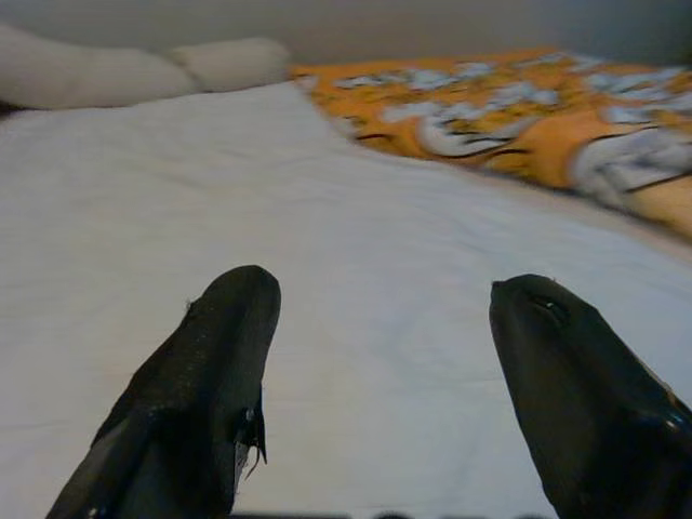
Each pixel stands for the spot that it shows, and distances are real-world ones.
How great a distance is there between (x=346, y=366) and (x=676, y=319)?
0.293 metres

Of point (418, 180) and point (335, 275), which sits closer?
point (335, 275)

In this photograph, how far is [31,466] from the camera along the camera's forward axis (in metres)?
0.292

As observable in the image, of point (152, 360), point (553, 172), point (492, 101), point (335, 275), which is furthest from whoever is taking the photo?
point (492, 101)

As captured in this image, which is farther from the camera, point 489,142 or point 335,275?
point 489,142

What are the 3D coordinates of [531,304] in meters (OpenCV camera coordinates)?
(0.036, 0.008, 0.085)

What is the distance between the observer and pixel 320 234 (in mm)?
526

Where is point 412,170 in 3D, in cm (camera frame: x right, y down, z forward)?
(9.8, -14.1, 67.2)

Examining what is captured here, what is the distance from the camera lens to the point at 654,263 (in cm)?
44.9

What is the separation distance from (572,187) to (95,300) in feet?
1.867

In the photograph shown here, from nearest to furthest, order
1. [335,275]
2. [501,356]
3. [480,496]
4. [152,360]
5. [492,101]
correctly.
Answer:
[152,360]
[501,356]
[480,496]
[335,275]
[492,101]

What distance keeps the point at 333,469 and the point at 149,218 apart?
0.424 metres

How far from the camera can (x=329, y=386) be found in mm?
340

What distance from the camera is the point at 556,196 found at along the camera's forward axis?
0.579 m

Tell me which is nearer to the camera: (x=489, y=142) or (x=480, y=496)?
(x=480, y=496)

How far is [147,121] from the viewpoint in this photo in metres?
0.935

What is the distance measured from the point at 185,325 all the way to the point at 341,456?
9.93 inches

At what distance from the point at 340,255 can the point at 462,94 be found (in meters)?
0.650

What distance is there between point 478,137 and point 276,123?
43.1cm

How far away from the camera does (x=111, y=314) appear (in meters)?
0.416

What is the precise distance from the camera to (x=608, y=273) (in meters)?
0.441

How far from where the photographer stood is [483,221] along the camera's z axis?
536 mm

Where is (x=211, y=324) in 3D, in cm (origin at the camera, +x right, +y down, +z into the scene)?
(-2.3, 1.0, 7.3)
